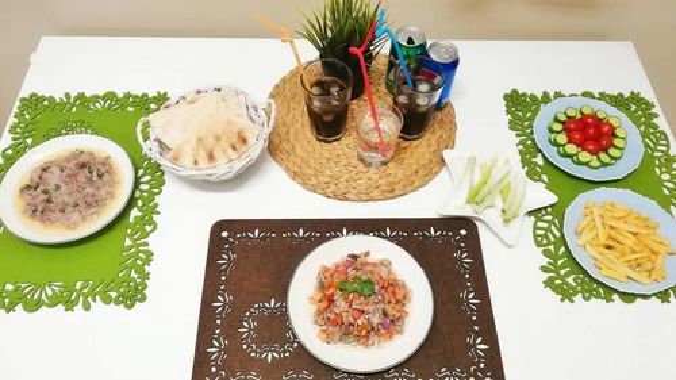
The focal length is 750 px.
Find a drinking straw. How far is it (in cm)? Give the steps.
Pixel: (368, 85)
Edges: (373, 20), (381, 156)
Size in the image = √((381 − 373)² + (156 − 20)²) = 136 px
Real size ≈ 22.2 cm
Depth = focal length × real size / size in the image = 750 × 22.2 / 136 = 122.4 cm
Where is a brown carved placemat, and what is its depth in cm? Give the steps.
Pixel: (268, 276)
Edges: (203, 300), (490, 298)
Size in the image = √((490 − 203)² + (300 − 298)²) = 287 px
Real size ≈ 46.0 cm
Depth = focal length × real size / size in the image = 750 × 46.0 / 287 = 120.2 cm
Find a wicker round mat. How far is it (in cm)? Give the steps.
Pixel: (342, 153)
Edges: (271, 135), (442, 161)
Size in the image = √((442 − 271)² + (161 − 135)²) = 173 px
Real size ≈ 31.1 cm
Depth = focal length × real size / size in the image = 750 × 31.1 / 173 = 134.8 cm
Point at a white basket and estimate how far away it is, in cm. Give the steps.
Pixel: (225, 168)
Edges: (148, 154), (273, 125)
Size in the image = √((273 − 148)² + (154 − 125)²) = 128 px
Real size ≈ 21.9 cm
Depth = focal length × real size / size in the image = 750 × 21.9 / 128 = 128.3 cm
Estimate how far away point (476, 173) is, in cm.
131.7
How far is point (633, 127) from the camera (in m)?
1.372
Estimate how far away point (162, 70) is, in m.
1.491
